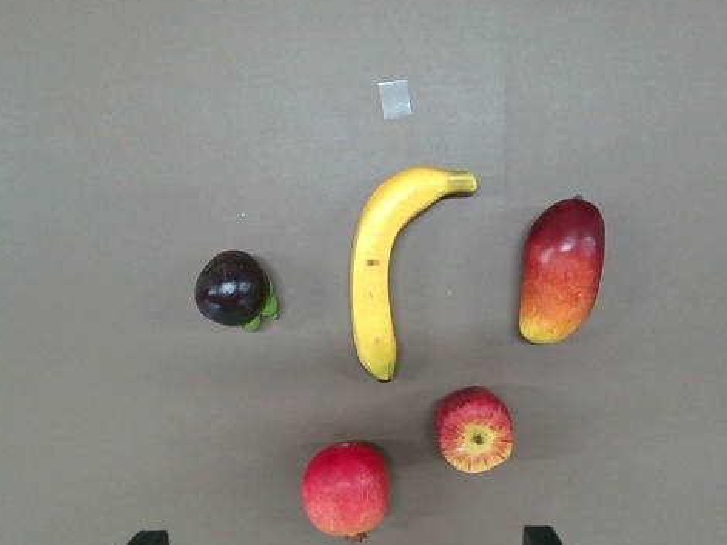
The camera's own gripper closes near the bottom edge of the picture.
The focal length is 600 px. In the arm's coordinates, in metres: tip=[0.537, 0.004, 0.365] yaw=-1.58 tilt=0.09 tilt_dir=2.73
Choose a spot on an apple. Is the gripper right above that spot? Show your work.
Apple: at (473, 425)
Where the gripper would land: (390, 320)
Error right in the picture ≈ 0.066 m
Error up in the picture ≈ -0.082 m
Picture right, in the arm's axes = (cos(yaw), sin(yaw)) = (cos(-1.58), sin(-1.58)) = (-0.009, -1.000)
Picture up, in the arm's axes = (-sin(yaw), cos(yaw)) = (1.000, -0.009)
Move = error right × picture right + error up × picture up = 0.066 × (-0.009, -1.000) + (-0.082) × (1.000, -0.009) = (-0.083, -0.065) m
Target = tip + move = (0.537, 0.004) + (-0.083, -0.065) = (0.454, -0.061) m
Length of the move = √((-0.083)² + (-0.065)²) = 0.105 m
Lined up (within 0.02 m)? 0.105 ≥ 0.02, so no
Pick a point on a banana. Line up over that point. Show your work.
Banana: at (412, 190)
Where the gripper would land: (390, 320)
Error right in the picture ≈ 0.019 m
Error up in the picture ≈ 0.106 m
Picture right, in the arm's axes = (cos(yaw), sin(yaw)) = (cos(-1.58), sin(-1.58)) = (-0.009, -1.000)
Picture up, in the arm's axes = (-sin(yaw), cos(yaw)) = (1.000, -0.009)
Move = error right × picture right + error up × picture up = 0.019 × (-0.009, -1.000) + 0.106 × (1.000, -0.009) = (0.106, -0.020) m
Target = tip + move = (0.537, 0.004) + (0.106, -0.020) = (0.643, -0.016) m
Length of the move = √(0.106² + (-0.020)²) = 0.108 m
Lined up to begin with (within 0.02 m)? 0.108 ≥ 0.02, so no
